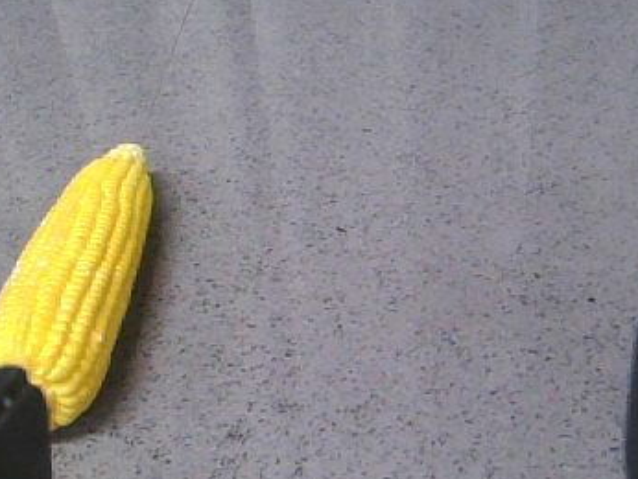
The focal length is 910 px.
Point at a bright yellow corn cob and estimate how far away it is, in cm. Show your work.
Pixel: (59, 308)
Opposite edges: (24, 250), (128, 302)
Apparent size = √((128 - 24)² + (302 - 250)²) = 116 px
Actual size ≈ 4.9 cm
Distance = focal length · actual size / apparent size = 910 · 4.9 / 116 = 38.4 cm
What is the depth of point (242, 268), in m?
0.440
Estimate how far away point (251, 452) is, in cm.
34.8
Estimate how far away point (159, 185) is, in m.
0.503
